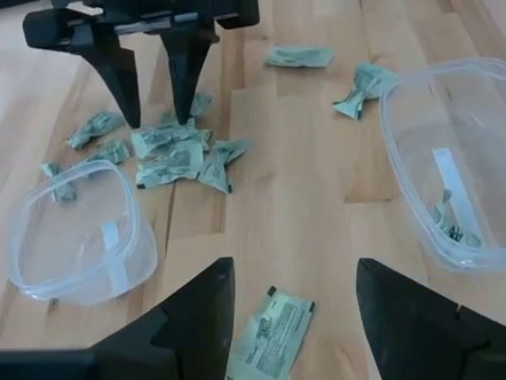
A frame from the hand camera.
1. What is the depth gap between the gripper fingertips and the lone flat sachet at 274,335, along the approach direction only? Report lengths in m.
Around 0.086 meters forward.
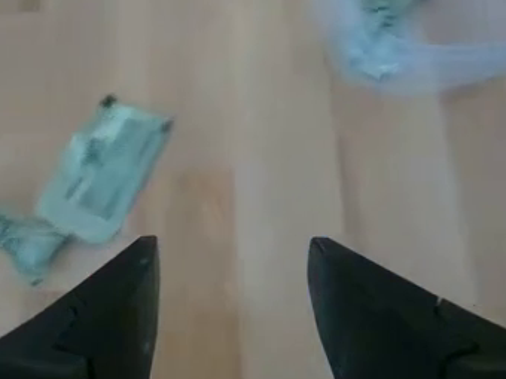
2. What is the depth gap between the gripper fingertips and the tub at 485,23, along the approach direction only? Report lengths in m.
Around 0.132 meters forward.
